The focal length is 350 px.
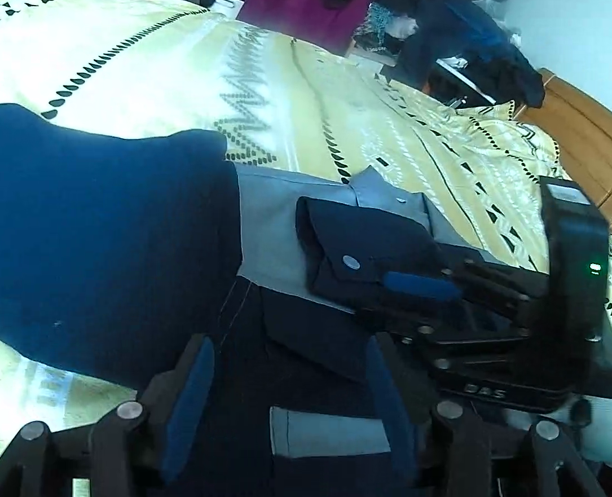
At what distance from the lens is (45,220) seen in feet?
0.517

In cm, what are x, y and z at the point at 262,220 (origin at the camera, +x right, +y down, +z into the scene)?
(-3.2, -2.0, 25.8)

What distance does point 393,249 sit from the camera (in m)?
0.294

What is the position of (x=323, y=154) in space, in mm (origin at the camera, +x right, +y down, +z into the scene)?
(21, -112, 413)

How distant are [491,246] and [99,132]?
52.9cm

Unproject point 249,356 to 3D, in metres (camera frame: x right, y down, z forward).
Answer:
(-0.028, 0.054, 0.171)

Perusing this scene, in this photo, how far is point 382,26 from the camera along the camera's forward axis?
1285mm

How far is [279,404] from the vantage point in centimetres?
15.7

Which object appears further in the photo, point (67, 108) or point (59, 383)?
point (67, 108)

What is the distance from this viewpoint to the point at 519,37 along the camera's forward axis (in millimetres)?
1329

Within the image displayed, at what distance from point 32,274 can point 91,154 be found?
0.356ft

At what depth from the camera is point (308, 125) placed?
456mm

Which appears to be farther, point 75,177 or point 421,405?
point 75,177

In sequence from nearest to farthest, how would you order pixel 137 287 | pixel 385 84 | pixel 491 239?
pixel 137 287
pixel 491 239
pixel 385 84

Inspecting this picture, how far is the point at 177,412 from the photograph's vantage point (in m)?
0.078

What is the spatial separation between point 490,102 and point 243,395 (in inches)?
61.04

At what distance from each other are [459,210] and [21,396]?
579mm

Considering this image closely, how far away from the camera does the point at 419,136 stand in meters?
0.705

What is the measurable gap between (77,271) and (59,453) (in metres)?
0.112

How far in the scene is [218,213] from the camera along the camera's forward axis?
228 mm

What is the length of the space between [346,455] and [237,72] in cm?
51.9

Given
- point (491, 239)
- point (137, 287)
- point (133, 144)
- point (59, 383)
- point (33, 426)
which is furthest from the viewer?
point (491, 239)

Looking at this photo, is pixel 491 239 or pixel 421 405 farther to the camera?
pixel 491 239
